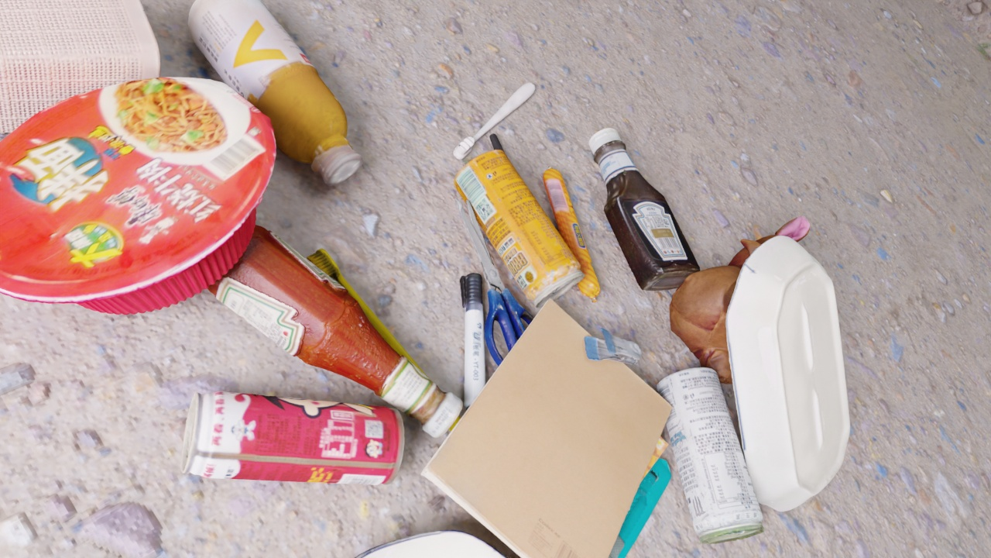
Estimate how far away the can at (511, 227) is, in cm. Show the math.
Edge pixels: (472, 158), (563, 293)
Real size parallel to the image plane ≈ 15.2 cm
Size in the image = √((563 - 472)² + (293 - 158)²) = 163 px
Focal length ≈ 710 px
Distance = focal length × real size / size in the image = 710 × 15.2 / 163 = 66.2 cm
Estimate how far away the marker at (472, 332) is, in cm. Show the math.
Edge pixels: (469, 273), (473, 401)
Real size parallel to the image plane ≈ 10.8 cm
Size in the image = √((473 - 469)² + (401 - 273)²) = 128 px
Distance = focal length × real size / size in the image = 710 × 10.8 / 128 = 59.9 cm
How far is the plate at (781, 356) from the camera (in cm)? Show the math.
Edge pixels: (770, 238), (803, 502)
Real size parallel to the image plane ≈ 24.6 cm
Size in the image = √((803 - 770)² + (502 - 238)²) = 266 px
Distance = focal length × real size / size in the image = 710 × 24.6 / 266 = 65.7 cm
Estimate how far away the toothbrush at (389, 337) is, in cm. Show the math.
Edge pixels: (312, 253), (428, 377)
Real size parallel to the image plane ≈ 13.3 cm
Size in the image = √((428 - 312)² + (377 - 253)²) = 170 px
Distance = focal length × real size / size in the image = 710 × 13.3 / 170 = 55.5 cm
